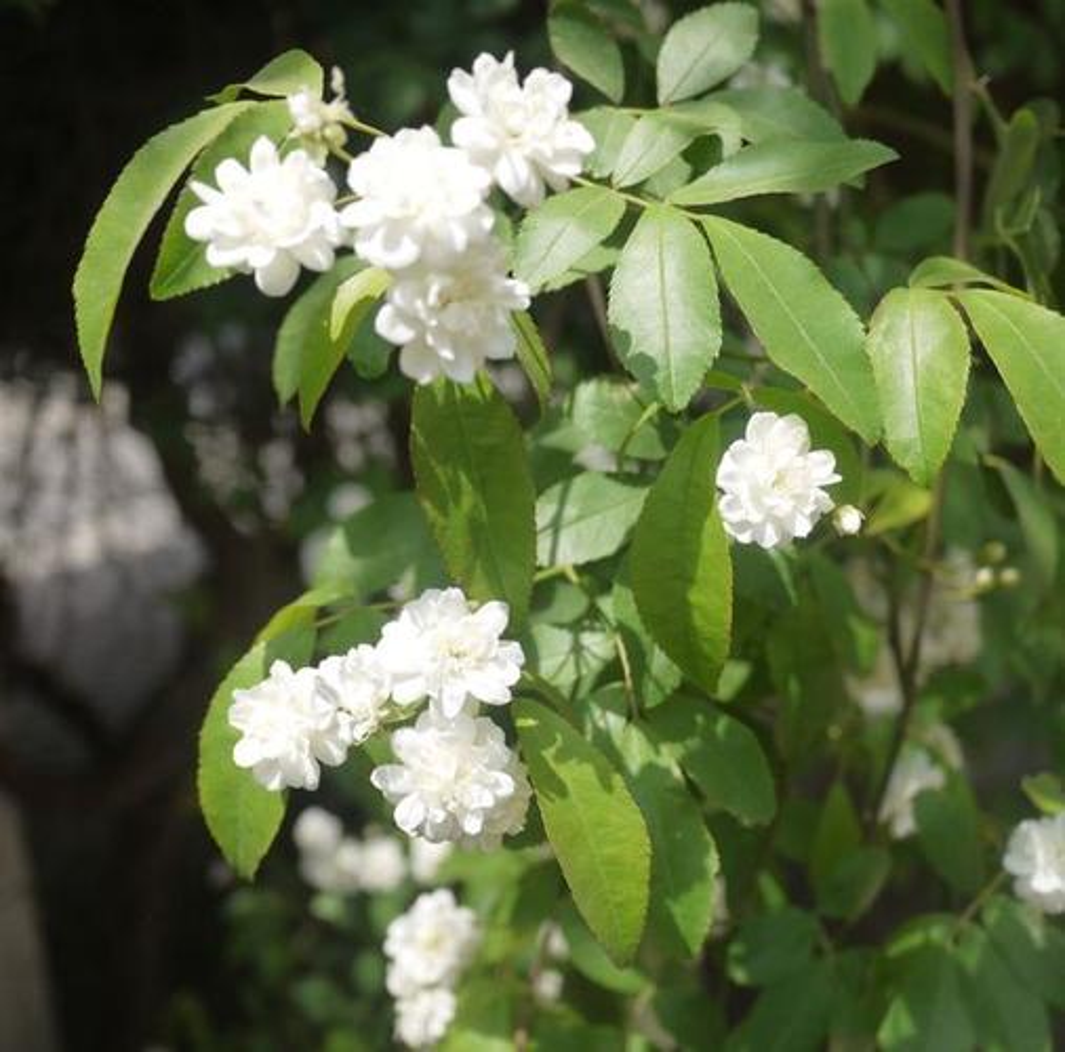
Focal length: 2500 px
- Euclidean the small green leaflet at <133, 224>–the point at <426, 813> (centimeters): 11.0
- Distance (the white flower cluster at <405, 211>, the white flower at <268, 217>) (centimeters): 3.3
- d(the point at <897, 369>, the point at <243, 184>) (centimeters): 11.0
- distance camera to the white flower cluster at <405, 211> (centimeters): 37.0
